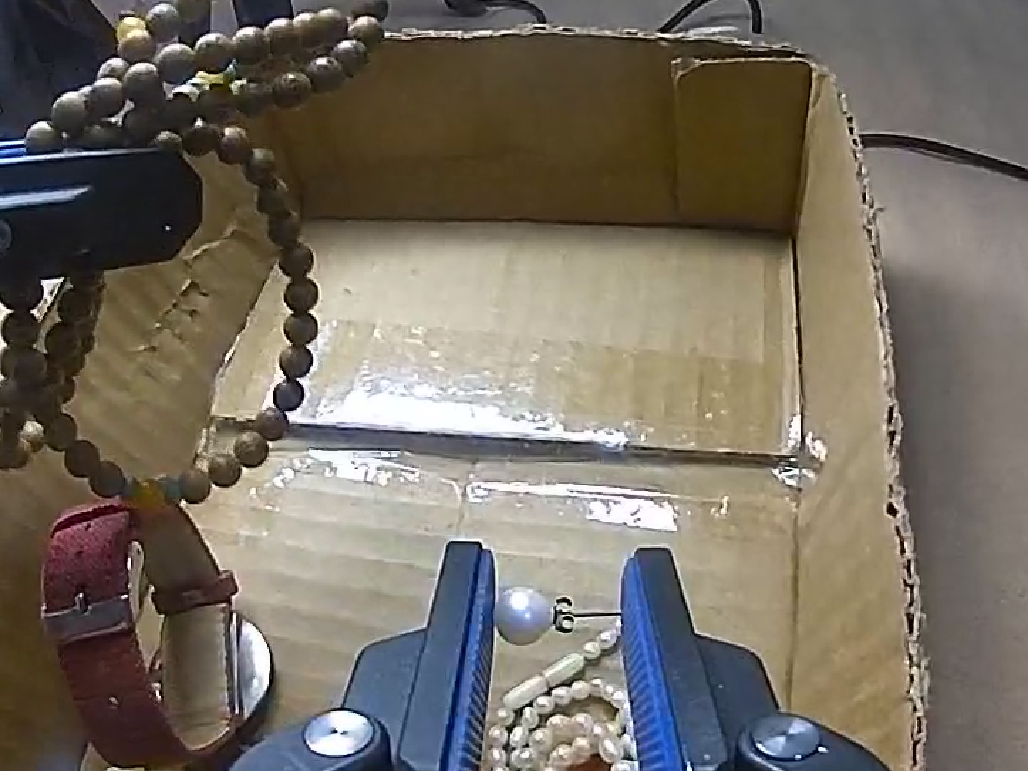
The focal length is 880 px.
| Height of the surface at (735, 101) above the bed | 5.2 cm |
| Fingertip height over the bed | 6.4 cm |
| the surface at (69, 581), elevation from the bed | 6.3 cm |
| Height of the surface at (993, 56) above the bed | 0.0 cm |
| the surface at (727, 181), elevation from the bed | 2.6 cm |
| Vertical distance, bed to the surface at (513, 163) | 2.8 cm |
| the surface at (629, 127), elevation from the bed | 4.0 cm |
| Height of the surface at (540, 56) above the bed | 6.2 cm |
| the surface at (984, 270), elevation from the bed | 0.0 cm |
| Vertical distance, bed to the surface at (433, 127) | 4.0 cm |
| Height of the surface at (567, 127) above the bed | 4.0 cm |
